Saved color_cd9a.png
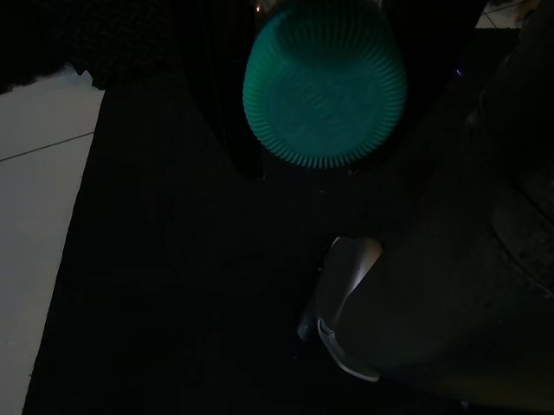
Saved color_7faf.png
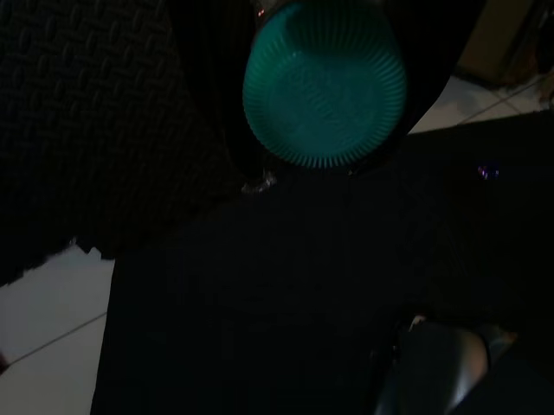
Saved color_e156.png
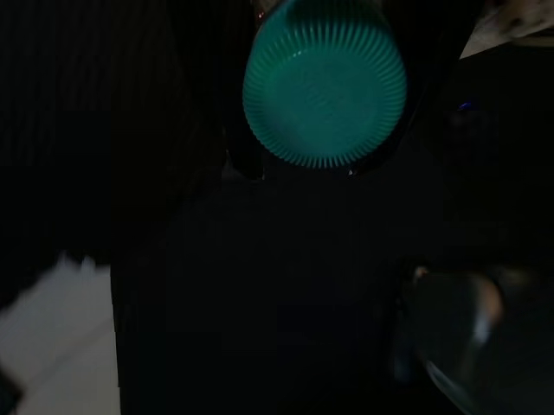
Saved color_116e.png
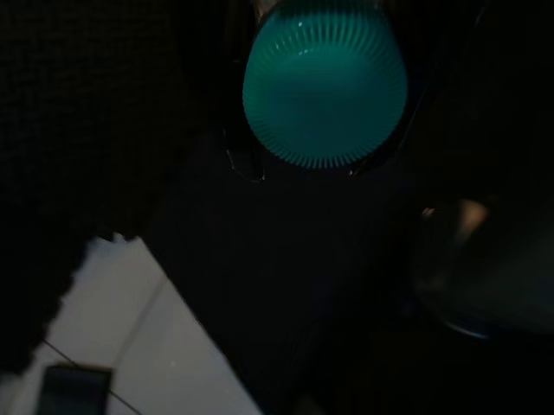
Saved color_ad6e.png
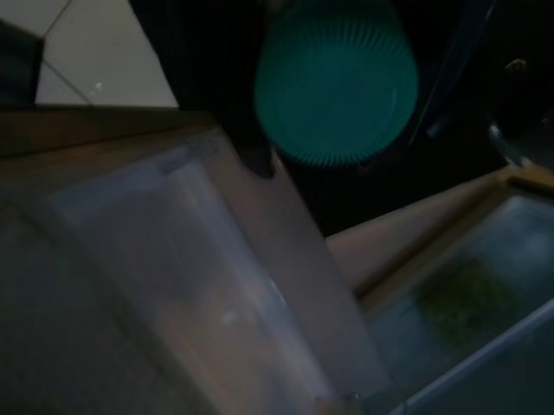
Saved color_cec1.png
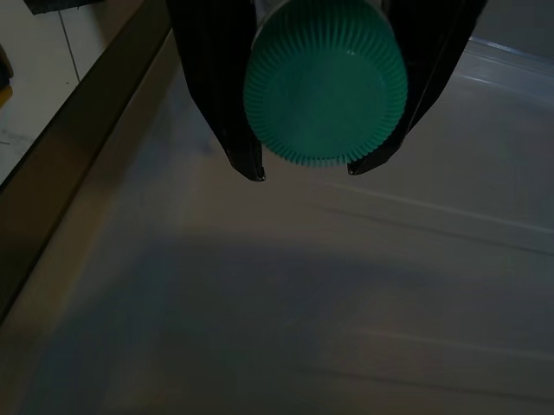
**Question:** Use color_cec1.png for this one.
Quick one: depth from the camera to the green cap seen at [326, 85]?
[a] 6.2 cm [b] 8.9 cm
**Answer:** [a] 6.2 cm

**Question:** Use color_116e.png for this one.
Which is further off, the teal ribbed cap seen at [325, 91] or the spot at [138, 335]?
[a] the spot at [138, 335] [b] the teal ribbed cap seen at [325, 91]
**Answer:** [a] the spot at [138, 335]

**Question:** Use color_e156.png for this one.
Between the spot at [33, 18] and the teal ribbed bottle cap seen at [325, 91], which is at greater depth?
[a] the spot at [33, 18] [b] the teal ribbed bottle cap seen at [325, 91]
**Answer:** [a] the spot at [33, 18]

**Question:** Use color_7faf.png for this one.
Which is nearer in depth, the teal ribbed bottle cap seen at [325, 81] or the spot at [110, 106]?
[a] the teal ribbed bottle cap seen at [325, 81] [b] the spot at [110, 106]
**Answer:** [a] the teal ribbed bottle cap seen at [325, 81]

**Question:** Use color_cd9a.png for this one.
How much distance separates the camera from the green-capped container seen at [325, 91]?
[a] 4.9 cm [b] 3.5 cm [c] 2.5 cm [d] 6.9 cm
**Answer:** [d] 6.9 cm

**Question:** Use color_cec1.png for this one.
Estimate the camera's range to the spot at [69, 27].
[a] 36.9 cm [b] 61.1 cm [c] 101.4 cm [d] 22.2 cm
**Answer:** [b] 61.1 cm

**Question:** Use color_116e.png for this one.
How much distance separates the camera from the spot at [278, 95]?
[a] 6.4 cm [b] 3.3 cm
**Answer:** [a] 6.4 cm

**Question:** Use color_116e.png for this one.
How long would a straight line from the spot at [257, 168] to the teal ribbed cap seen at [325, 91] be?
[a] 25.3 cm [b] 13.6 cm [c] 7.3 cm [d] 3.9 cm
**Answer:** [d] 3.9 cm

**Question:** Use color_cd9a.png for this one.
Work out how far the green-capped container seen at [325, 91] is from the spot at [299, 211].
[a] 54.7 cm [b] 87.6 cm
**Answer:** [a] 54.7 cm

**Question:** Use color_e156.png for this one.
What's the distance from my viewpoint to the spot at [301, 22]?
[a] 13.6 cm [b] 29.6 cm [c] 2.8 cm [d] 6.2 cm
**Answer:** [d] 6.2 cm

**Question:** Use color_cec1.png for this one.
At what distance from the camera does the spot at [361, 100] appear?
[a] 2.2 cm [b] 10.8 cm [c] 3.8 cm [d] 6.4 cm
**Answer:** [d] 6.4 cm

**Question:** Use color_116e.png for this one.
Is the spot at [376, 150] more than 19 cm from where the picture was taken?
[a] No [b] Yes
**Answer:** [a] No

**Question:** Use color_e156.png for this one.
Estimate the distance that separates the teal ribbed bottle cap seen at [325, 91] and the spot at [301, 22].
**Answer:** 1.3 cm.

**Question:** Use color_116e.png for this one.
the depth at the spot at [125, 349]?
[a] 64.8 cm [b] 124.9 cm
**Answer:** [a] 64.8 cm

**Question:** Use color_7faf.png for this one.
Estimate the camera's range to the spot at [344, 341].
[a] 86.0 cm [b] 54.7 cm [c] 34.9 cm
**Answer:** [b] 54.7 cm

